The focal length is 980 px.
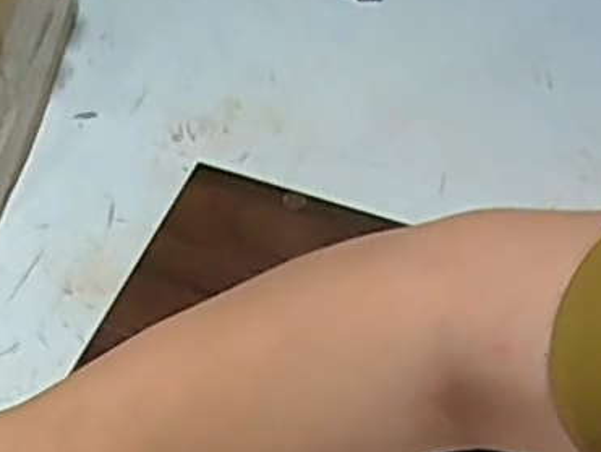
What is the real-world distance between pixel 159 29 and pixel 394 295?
46.6cm

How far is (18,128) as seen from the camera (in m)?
0.572

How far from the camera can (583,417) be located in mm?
258

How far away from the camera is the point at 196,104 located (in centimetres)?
65.2

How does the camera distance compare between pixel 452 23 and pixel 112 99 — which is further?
pixel 452 23

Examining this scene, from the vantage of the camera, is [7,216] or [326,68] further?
[326,68]

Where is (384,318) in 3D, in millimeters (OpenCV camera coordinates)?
(25, 27, 291)

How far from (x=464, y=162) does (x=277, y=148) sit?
11.9 centimetres

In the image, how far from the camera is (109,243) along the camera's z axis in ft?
1.855

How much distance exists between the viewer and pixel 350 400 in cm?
30.5

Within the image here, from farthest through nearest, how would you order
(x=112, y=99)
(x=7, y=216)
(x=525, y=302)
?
1. (x=112, y=99)
2. (x=7, y=216)
3. (x=525, y=302)

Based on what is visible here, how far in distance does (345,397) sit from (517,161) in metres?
0.366

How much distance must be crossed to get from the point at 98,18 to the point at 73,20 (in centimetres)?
1.8

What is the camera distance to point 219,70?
688 millimetres

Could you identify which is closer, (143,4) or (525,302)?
(525,302)

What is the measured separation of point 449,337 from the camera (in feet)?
0.940

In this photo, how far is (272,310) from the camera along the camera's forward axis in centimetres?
31.4

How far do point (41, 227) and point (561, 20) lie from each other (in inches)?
15.88

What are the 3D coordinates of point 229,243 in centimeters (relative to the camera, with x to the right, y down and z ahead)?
(-3.8, 0.9, 51.7)

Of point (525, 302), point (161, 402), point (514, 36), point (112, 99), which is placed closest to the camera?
point (525, 302)

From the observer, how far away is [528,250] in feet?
0.972

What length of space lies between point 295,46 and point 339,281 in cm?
42.6

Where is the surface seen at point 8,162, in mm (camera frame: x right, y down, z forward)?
(-169, -37, 558)
